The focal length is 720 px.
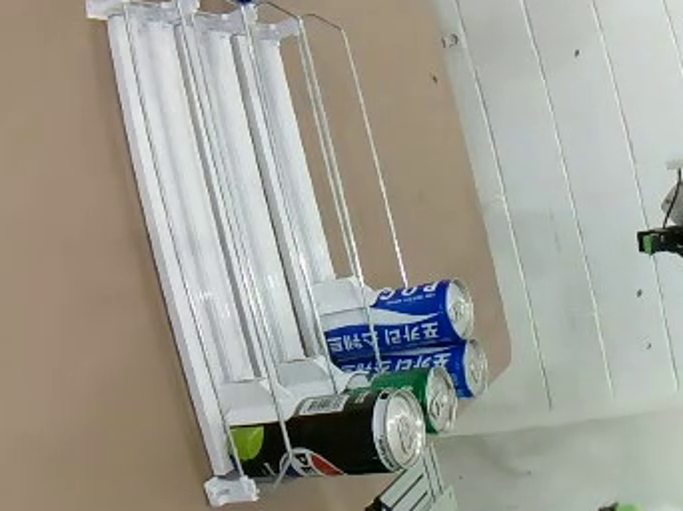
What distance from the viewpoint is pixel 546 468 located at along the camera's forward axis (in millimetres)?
2079

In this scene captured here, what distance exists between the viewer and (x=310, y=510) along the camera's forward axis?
23.40 inches

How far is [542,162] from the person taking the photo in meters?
2.004

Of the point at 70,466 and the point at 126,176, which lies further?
the point at 126,176

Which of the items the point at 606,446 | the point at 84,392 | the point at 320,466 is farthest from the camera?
the point at 606,446

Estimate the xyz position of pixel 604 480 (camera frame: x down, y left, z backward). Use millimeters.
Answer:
(668, -777, -1990)

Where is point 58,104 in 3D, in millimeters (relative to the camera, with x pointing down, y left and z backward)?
(-101, 188, -451)

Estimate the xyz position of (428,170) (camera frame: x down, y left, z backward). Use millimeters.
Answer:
(-113, -113, -949)

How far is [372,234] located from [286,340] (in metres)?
0.221

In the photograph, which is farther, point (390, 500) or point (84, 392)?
point (390, 500)

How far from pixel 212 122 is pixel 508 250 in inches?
63.92

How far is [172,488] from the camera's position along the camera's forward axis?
1.549 feet

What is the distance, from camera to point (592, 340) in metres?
1.978

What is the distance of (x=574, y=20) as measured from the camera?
1.906 metres

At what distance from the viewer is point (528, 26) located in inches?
77.80

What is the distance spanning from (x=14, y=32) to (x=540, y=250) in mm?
1795

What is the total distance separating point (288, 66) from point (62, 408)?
16.32 inches

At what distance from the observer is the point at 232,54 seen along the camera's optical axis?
61.3 centimetres

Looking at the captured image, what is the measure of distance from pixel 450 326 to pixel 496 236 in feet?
5.144

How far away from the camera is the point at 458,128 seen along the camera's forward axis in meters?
1.075

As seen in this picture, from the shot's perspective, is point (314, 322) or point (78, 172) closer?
point (78, 172)

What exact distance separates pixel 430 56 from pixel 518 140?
106.6 cm

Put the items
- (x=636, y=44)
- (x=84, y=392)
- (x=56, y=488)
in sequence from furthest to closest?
(x=636, y=44) > (x=84, y=392) > (x=56, y=488)
